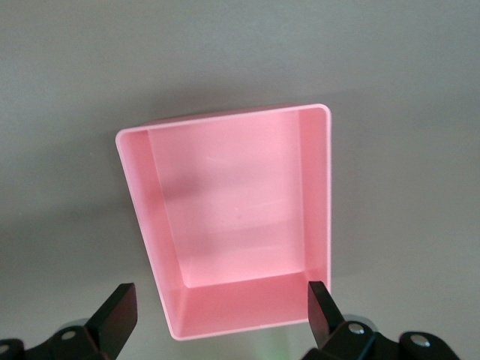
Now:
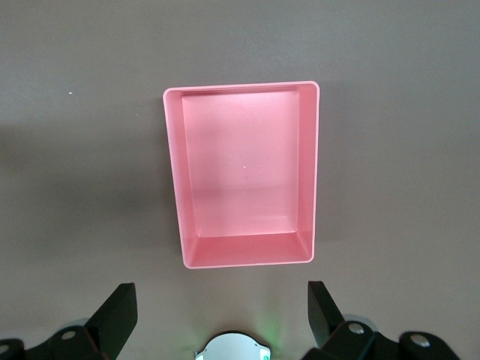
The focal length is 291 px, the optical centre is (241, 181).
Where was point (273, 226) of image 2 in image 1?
[276, 267]
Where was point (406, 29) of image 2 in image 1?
[435, 15]
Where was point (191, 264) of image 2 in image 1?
[181, 334]
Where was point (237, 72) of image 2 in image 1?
[216, 89]
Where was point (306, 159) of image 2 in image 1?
[313, 195]
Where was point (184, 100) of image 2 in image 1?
[149, 130]
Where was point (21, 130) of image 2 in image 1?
out of view
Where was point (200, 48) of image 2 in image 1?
[163, 61]
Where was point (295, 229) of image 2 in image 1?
[302, 268]
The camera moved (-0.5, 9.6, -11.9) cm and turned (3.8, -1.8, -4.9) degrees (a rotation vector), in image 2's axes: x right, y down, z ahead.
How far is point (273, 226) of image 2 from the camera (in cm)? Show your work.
Match in image 1: (276, 267)
Lens distortion: small
Without the rotation = (276, 267) rotated by (-3.8, 1.8, 4.9) degrees = (278, 292)
Disparity in y = 292 - 226 = 66 px
Pixels from centre = 292 - 181 = 111 px
Depth = (focal length * move down - pixels from centre * move ahead) / disparity = (291 * 9.6 - 111 * (-11.9)) / 66 = (2793.6 - (-1320.9)) / 66 = 4114.5 / 66 = 62.3 cm
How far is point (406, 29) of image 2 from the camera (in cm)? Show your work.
Match in image 1: (435, 15)
Lens distortion: small
Without the rotation = (435, 15) rotated by (-3.8, 1.8, 4.9) degrees = (454, 53)
Disparity in x = 454 - 406 = 48 px
Pixels from centre = 454 - 241 = 213 px
Depth = (focal length * move right - pixels from centre * move ahead) / disparity = (291 * (-0.5) - 213 * (-11.9)) / 48 = (-145.5 - (-2534.7)) / 48 = 2389.2 / 48 = 49.8 cm
